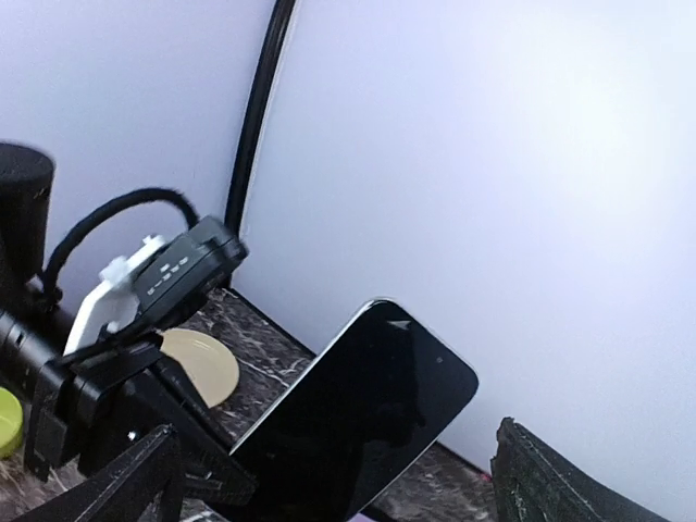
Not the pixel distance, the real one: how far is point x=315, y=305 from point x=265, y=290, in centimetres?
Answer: 14.9 centimetres
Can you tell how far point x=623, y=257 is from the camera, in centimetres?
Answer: 40.9 centimetres
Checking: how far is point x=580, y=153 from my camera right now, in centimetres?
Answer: 42.3 centimetres
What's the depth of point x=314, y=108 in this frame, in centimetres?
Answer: 67.4 centimetres
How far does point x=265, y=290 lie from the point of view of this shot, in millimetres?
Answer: 837 millimetres
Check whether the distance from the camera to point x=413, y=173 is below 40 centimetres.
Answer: No
